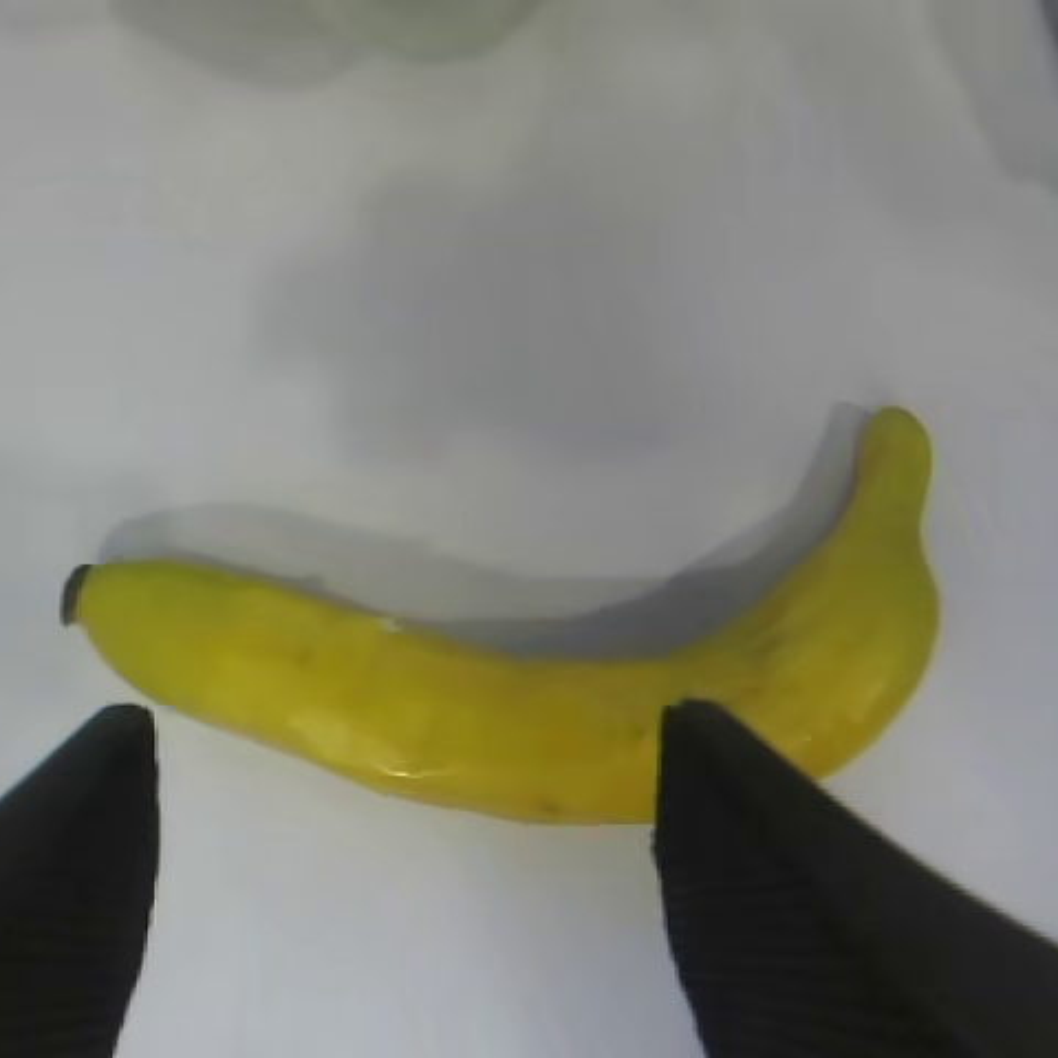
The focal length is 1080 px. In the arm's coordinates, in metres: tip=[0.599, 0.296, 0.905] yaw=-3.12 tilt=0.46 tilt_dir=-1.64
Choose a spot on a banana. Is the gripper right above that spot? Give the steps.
Banana: pixel (521, 706)
Where the gripper would land: (378, 693)
Offset right in the picture ~ 0.029 m
Offset up in the picture ~ -0.003 m
Picture right, in the arm's axes = (cos(yaw), sin(yaw)) = (cos(-3.12), sin(-3.12)) = (-1.000, -0.022)
Picture up, in the arm's axes = (-sin(yaw), cos(yaw)) = (0.022, -1.000)
Move = offset right * picture right + offset up * picture up = 0.029 * (-1.000, -0.022) + (-0.003) * (0.022, -1.000) = (-0.029, 0.002) m
Target = tip + move = (0.599, 0.296) + (-0.029, 0.002) = (0.570, 0.298) m
Distance to move = sqrt((-0.029)**2 + 0.002**2) = 0.029 m
Lined up (within 0.02 m)? 0.029 >= 0.02, so no
